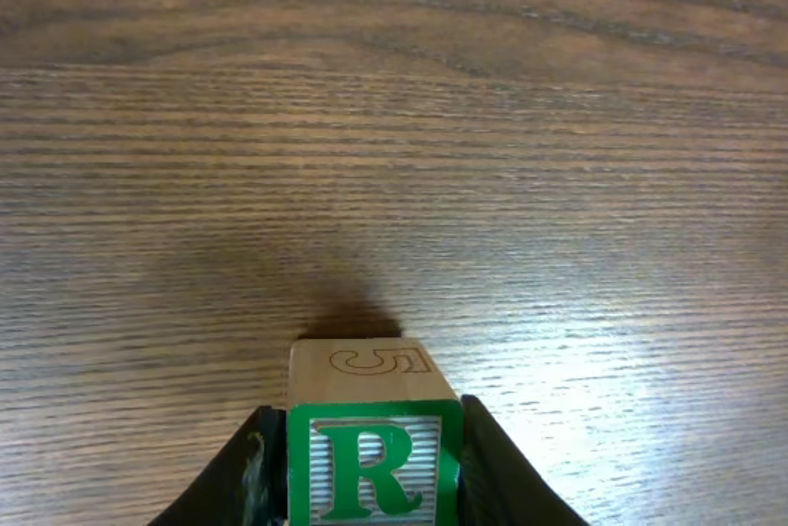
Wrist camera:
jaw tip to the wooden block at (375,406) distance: 2.1 cm
